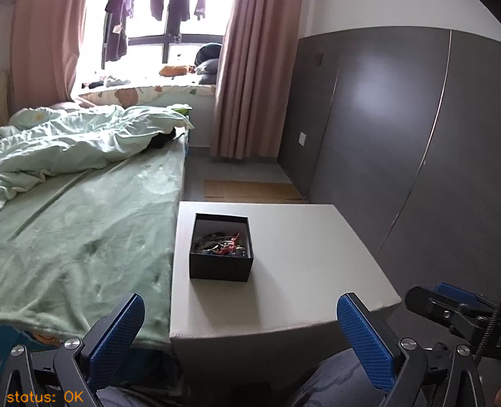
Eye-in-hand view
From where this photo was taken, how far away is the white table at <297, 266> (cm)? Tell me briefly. Roughly 41.8 cm from the viewpoint.
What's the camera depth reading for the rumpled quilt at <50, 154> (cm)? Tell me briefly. About 55.8 cm from the camera.
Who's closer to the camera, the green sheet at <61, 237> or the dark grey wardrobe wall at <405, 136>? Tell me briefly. The closer one is the green sheet.
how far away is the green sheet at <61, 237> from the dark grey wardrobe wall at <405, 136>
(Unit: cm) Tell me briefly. About 108.7 cm, straight-line.
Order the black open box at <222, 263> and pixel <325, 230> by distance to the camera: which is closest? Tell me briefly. Looks like the black open box at <222, 263>.
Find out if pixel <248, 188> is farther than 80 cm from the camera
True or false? true
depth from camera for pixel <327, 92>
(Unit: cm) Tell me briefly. Around 121.4 cm.
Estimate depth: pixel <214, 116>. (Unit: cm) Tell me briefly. Its depth is about 167.2 cm.
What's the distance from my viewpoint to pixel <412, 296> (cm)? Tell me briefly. 11.4 cm from the camera.
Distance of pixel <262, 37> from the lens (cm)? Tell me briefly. Around 136.5 cm.
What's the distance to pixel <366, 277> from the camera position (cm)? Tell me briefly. Maybe 40.5 cm.
